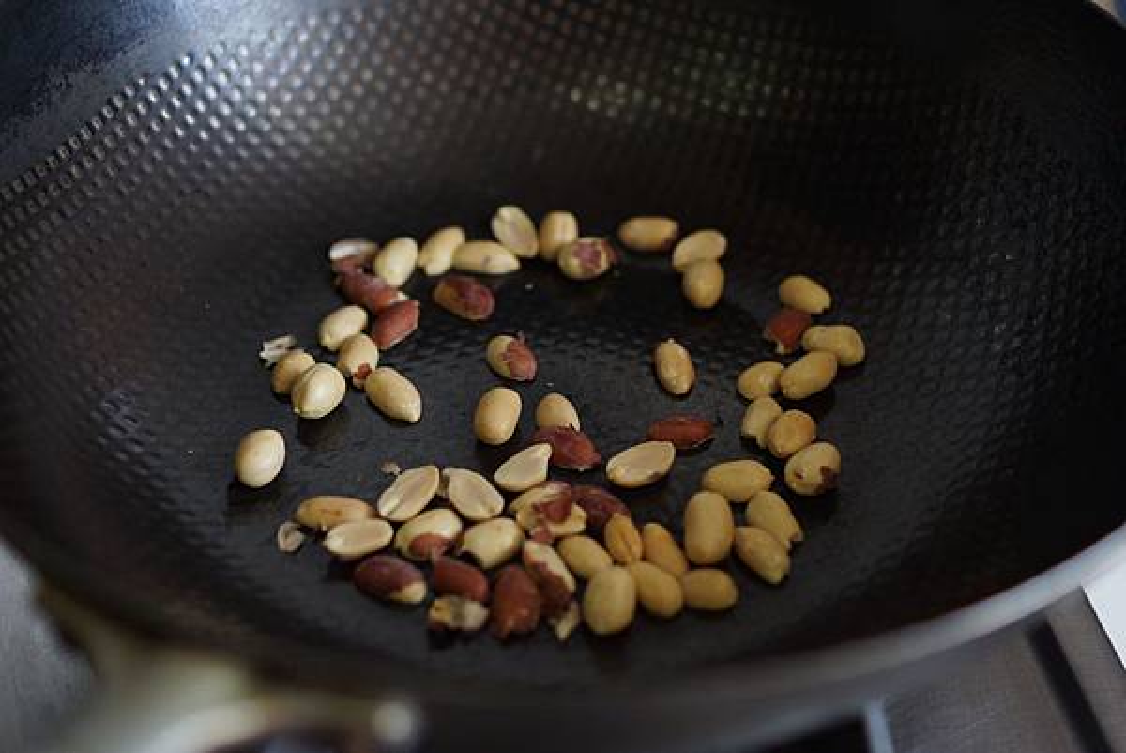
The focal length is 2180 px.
1. how long is the roasted peanut at [331, 511] actually, not in the image
Measure in millimetres.
14 mm
